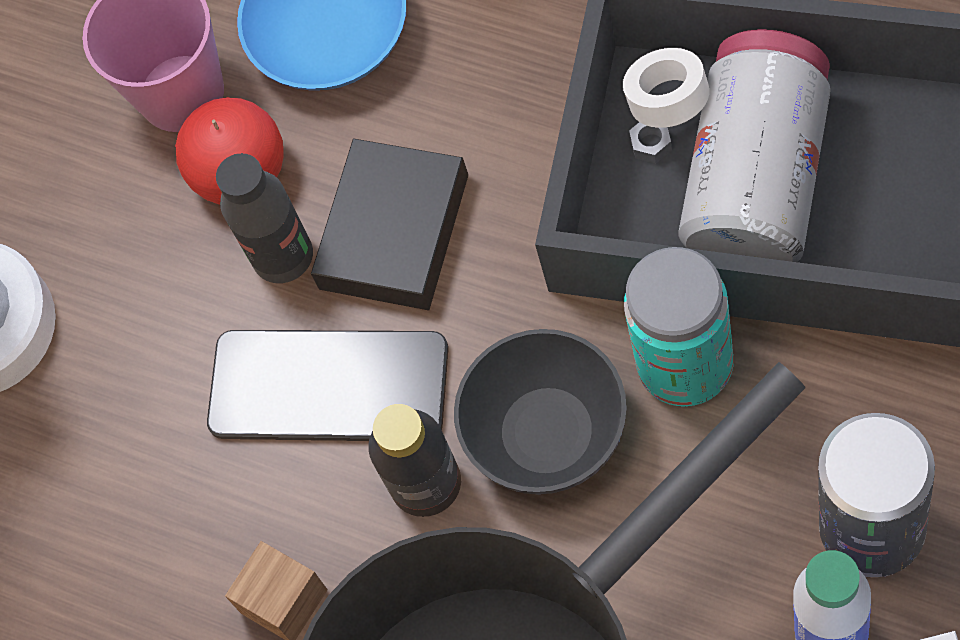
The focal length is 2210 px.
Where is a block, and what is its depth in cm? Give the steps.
Pixel: (276, 592)
Opposite edges: (257, 622), (296, 561)
Size in the image = √((296 - 257)² + (622 - 561)²) = 72 px
True size ≈ 4.5 cm
Depth = focal length × true size / size in the image = 2210 × 4.5 / 72 = 138.1 cm
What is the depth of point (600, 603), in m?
1.283
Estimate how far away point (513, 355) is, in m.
1.431
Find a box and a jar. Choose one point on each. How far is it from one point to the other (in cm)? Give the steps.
Box: at (390, 224), depth ≈ 148.0 cm
Jar: at (757, 147), depth ≈ 140.2 cm
Difference in the image plane ≈ 24.0 cm
Depth difference = 148.0 - 140.2 = 7.8 cm
Distance = √(difference in the image plane² + depth difference²) = √(24.0² + 7.8²) = 25.2 cm
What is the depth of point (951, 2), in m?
1.517
